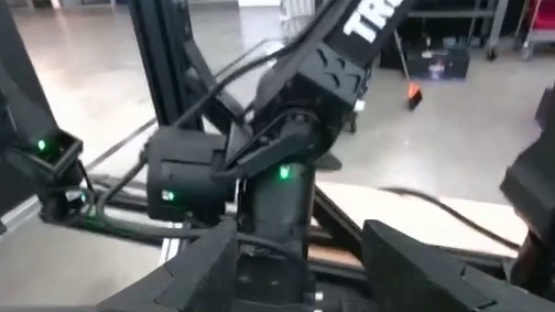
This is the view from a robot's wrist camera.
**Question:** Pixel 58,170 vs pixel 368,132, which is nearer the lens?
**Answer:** pixel 58,170

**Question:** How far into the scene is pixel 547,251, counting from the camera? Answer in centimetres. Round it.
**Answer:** 31

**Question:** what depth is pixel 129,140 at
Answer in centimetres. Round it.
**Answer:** 251

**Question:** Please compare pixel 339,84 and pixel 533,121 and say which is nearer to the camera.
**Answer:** pixel 339,84

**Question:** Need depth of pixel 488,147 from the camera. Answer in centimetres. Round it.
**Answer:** 222

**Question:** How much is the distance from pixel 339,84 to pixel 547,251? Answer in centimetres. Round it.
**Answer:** 24

